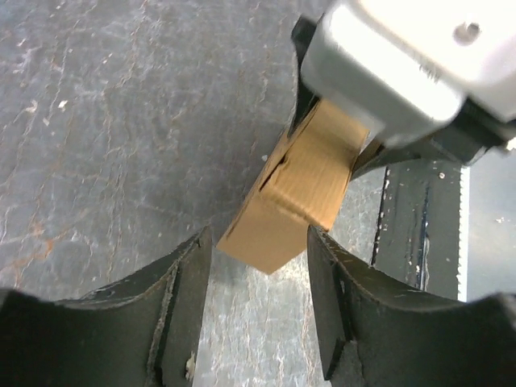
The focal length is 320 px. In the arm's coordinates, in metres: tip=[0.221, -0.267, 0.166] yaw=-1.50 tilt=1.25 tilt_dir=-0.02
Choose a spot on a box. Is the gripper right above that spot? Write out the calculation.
Box: at (298, 191)
Where the gripper would land: (216, 276)
Gap right in the image ≈ 0.032 m
Gap up in the image ≈ 0.035 m
Image right, in the arm's axes = (cos(yaw), sin(yaw)) = (cos(-1.50), sin(-1.50)) = (0.071, -0.997)
Image up, in the arm's axes = (-sin(yaw), cos(yaw)) = (0.997, 0.071)
Move = gap right · image right + gap up · image up = 0.032 · (0.071, -0.997) + 0.035 · (0.997, 0.071) = (0.037, -0.029) m
Goal = tip + move = (0.221, -0.267) + (0.037, -0.029) = (0.258, -0.296) m
Length of the move = √(0.037² + (-0.029)²) = 0.047 m
Lined up (within 0.02 m)? 0.047 ≥ 0.02, so no
